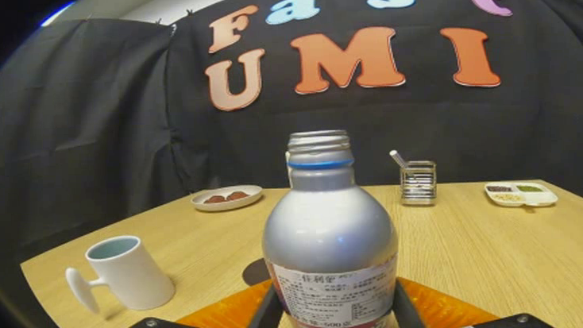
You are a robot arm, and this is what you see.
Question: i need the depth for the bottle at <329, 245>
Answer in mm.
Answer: 96 mm.

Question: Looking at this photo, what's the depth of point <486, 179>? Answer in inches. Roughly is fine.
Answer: Roughly 27 in.

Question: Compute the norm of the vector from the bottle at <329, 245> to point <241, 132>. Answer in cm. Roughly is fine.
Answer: About 97 cm.

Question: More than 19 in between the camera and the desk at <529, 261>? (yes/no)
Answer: no

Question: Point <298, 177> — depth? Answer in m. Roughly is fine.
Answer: It's about 0.11 m away.

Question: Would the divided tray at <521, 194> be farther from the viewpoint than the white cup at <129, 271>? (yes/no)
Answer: yes

